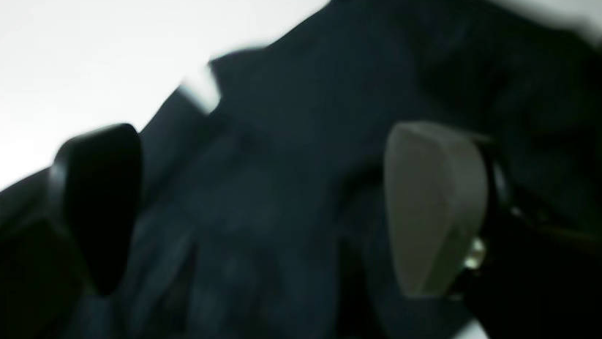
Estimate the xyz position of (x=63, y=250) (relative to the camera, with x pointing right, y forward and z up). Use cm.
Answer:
(-4.4, 7.0, -1.5)

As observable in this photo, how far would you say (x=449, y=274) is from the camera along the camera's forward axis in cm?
7.6

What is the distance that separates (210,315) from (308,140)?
12.7cm

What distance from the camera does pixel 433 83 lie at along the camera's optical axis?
29.0cm

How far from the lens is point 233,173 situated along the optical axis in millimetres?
258

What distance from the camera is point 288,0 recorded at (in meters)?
0.295

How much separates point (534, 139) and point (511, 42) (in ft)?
0.263

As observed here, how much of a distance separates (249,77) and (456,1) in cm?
17.0

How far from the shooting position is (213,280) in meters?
0.233

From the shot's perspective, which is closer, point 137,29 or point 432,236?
point 432,236

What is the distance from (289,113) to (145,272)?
0.138 metres

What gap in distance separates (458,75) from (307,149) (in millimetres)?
124

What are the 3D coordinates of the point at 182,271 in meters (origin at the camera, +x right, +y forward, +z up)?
(-0.072, 0.233, -0.061)

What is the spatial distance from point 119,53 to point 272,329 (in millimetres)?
205

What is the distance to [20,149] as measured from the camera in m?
0.235

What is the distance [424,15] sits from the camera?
30.7 centimetres

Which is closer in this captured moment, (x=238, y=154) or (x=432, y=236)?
(x=432, y=236)

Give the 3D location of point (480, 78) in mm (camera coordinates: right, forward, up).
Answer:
(128, 297, 65)

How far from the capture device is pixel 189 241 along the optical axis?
239 mm

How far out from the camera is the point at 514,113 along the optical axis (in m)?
0.287
